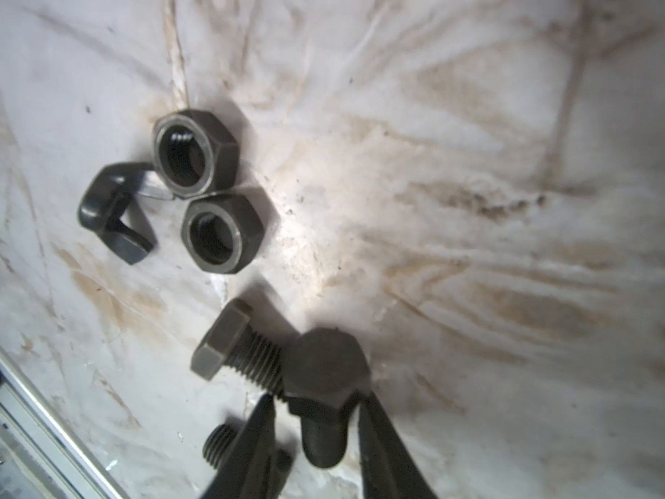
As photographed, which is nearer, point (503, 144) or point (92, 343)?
point (503, 144)

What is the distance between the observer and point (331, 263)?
8.5cm

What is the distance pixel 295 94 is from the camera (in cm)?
7.3

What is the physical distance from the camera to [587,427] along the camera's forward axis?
81 mm

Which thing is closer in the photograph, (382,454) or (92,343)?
(382,454)

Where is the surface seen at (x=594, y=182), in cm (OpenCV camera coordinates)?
(5.7, -1.4, 6.4)

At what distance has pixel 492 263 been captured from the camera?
0.243 ft

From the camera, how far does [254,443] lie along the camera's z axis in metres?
0.070

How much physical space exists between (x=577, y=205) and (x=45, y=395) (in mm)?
256

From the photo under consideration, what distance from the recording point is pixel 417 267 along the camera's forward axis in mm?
79

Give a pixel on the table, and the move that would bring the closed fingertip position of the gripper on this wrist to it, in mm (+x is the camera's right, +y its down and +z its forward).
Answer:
(486,173), offset (42, -67, -26)

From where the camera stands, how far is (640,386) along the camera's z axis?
7.4 centimetres

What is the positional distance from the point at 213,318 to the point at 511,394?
0.327 ft

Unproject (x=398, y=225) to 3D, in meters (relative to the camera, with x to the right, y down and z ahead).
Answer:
(0.018, -0.006, 0.077)

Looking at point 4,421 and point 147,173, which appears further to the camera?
point 4,421

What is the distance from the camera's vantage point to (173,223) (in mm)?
95

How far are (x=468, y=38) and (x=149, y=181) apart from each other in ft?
0.296
